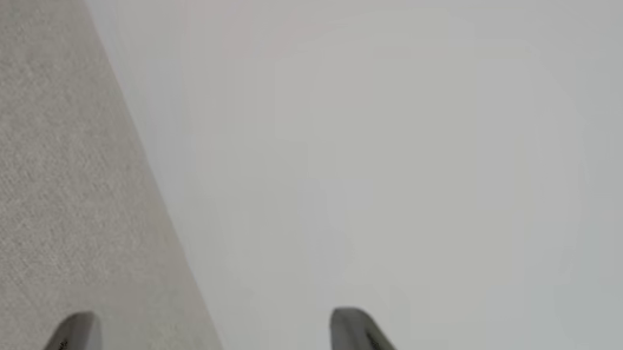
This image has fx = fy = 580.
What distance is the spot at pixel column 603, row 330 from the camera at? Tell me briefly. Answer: Approximately 687 mm.
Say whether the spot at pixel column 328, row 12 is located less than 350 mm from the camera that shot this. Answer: No.
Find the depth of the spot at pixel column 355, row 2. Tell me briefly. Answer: 528 mm from the camera.
